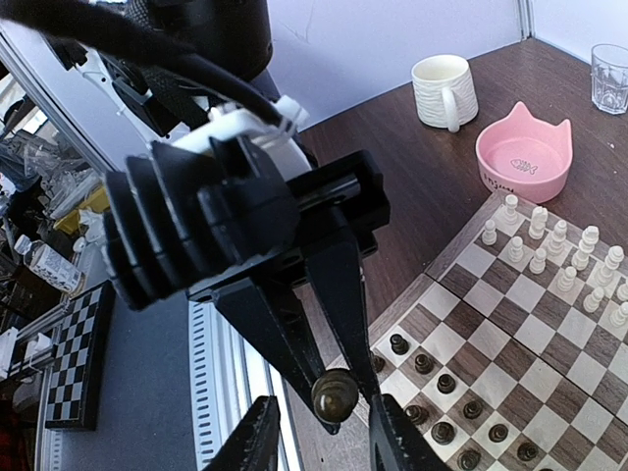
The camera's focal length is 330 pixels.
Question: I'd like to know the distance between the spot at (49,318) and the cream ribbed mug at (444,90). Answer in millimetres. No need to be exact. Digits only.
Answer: 883

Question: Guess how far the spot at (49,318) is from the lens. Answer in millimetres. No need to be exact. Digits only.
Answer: 559

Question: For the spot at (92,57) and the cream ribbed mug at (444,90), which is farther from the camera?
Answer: cream ribbed mug at (444,90)

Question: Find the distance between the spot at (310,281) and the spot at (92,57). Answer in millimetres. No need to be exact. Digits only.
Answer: 386

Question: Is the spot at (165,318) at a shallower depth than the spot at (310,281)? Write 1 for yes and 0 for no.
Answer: 0

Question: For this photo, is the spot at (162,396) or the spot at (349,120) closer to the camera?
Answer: spot at (162,396)

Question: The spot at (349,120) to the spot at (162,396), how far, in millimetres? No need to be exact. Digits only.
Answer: 545

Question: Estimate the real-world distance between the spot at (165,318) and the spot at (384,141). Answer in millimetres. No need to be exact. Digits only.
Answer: 438

